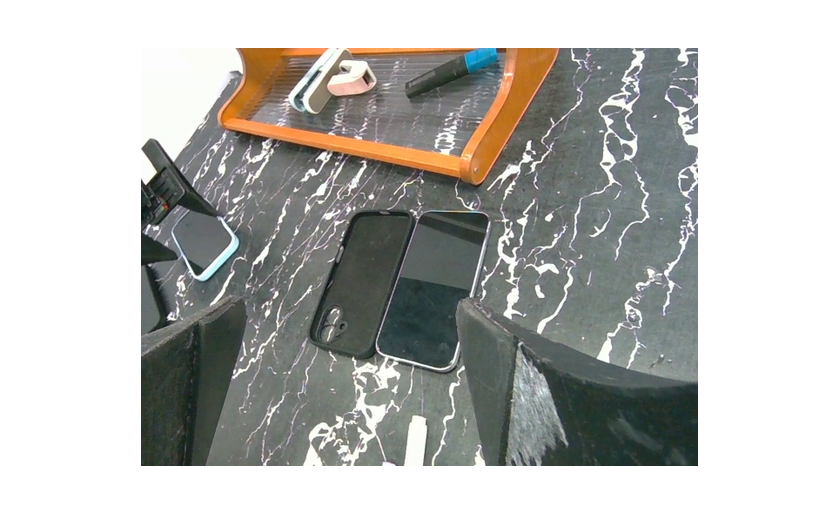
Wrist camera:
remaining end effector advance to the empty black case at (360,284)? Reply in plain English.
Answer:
Close to 13.8 cm.
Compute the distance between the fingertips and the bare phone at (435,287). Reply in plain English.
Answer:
Around 19.1 cm, I'd say.
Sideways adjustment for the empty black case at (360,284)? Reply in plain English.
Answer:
Estimate: 0.2 cm right.
